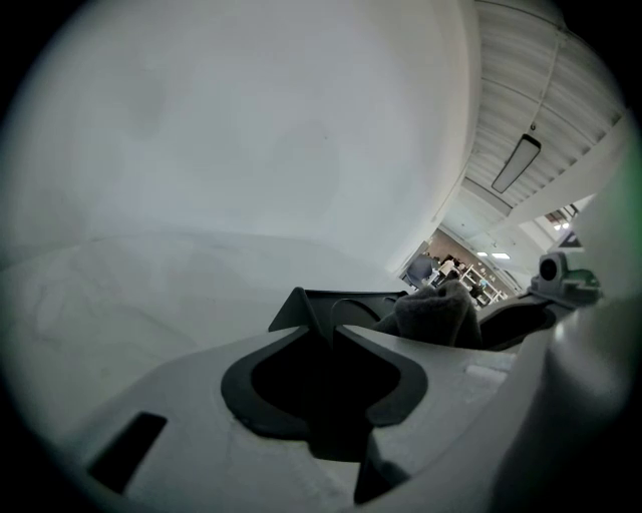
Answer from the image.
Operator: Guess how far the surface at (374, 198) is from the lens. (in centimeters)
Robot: 54.6 centimeters
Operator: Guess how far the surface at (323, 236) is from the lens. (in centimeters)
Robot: 49.9 centimeters
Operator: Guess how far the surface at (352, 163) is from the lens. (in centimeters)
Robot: 36.2 centimeters
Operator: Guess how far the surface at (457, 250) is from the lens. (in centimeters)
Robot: 563.1 centimeters
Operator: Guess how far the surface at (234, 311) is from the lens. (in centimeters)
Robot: 18.2 centimeters
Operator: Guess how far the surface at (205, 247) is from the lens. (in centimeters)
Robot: 22.6 centimeters
